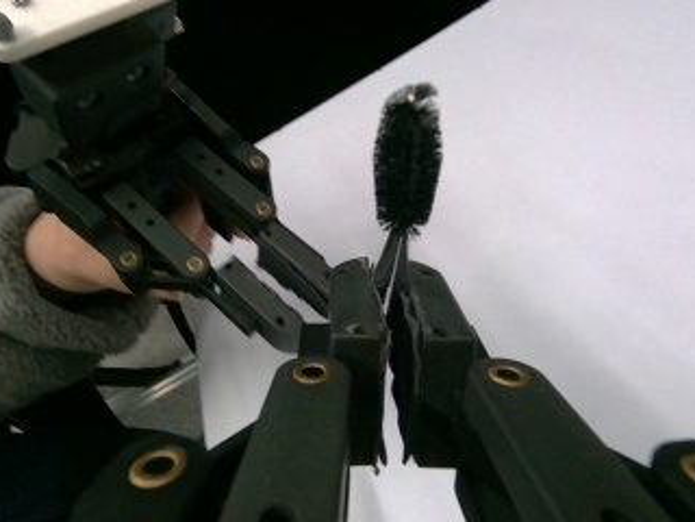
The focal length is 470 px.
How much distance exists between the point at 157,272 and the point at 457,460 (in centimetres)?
13.3

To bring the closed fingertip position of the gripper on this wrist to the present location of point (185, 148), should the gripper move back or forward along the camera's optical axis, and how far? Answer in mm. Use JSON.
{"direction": "forward", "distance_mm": 79}

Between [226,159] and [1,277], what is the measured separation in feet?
0.459

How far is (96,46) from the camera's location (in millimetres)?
158

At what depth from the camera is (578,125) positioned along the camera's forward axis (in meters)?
0.304

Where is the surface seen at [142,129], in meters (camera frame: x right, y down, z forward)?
(-0.084, -0.054, 0.190)

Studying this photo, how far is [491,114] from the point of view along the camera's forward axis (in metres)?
0.355

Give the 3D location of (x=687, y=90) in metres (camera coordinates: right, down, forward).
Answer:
(0.200, -0.101, 0.282)

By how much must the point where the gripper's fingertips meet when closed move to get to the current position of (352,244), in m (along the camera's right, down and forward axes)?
(-0.002, -0.018, 0.212)

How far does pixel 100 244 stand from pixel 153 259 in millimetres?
19

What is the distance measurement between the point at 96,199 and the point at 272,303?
0.082 metres

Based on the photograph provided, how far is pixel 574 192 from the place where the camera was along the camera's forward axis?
0.880ft

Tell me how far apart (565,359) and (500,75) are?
26.8 centimetres

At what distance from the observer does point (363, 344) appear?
0.076 meters

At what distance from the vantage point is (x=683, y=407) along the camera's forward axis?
17.5 cm

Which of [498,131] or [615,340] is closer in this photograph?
[615,340]

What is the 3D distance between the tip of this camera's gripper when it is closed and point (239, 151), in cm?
11.1

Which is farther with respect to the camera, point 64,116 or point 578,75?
point 578,75

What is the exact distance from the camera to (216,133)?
0.644 feet

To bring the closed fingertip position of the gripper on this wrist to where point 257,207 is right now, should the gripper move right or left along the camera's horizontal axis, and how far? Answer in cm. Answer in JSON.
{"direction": "left", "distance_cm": 4.1}

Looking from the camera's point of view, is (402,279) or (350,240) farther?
(350,240)

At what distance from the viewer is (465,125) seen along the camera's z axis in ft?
1.188

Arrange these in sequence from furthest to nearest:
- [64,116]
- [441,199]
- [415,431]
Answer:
1. [441,199]
2. [64,116]
3. [415,431]

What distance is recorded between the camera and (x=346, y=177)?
387mm

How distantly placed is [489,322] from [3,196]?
269 mm

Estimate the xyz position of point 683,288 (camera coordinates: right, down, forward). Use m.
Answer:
(0.143, 0.012, 0.205)

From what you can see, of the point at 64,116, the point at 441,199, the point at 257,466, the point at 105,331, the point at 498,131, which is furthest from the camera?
the point at 498,131
